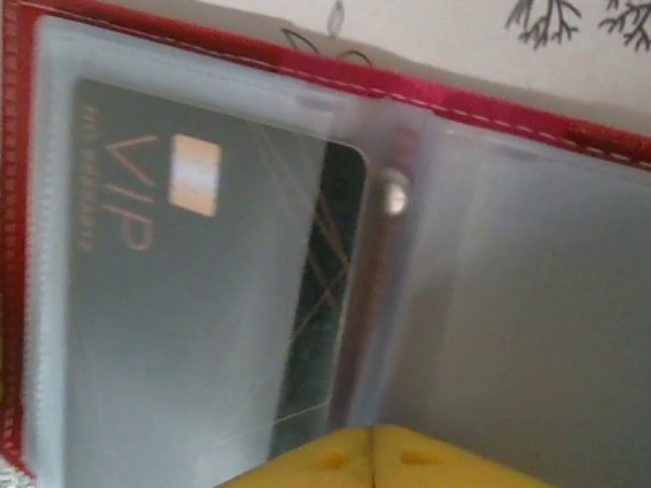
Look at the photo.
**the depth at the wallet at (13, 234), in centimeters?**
It's 13 cm away.

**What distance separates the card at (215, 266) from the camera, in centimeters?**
The camera is 11 cm from the card at (215, 266).

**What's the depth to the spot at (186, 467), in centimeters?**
Roughly 12 cm from the viewpoint.

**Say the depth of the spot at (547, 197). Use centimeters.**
Around 8 cm.

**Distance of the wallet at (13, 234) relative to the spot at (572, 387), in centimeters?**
Roughly 11 cm.

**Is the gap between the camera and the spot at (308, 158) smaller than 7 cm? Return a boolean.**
False

